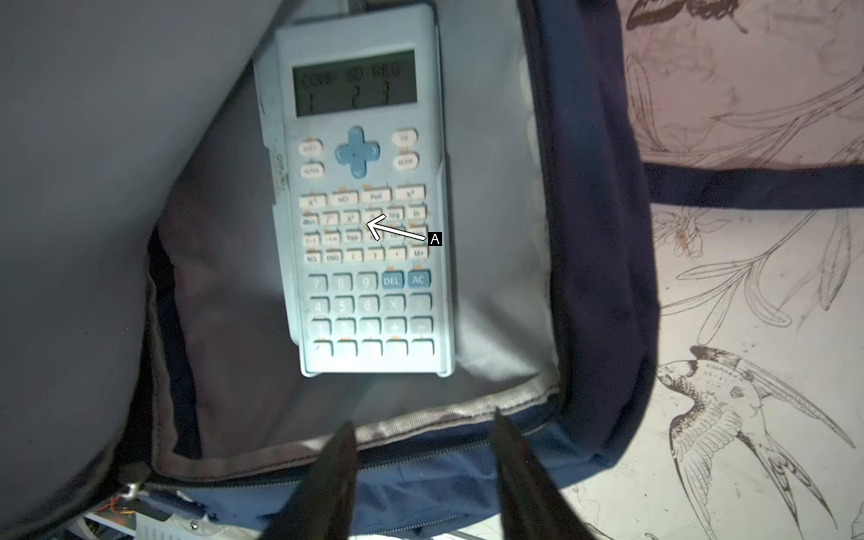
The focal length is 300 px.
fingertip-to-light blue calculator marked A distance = 9 cm
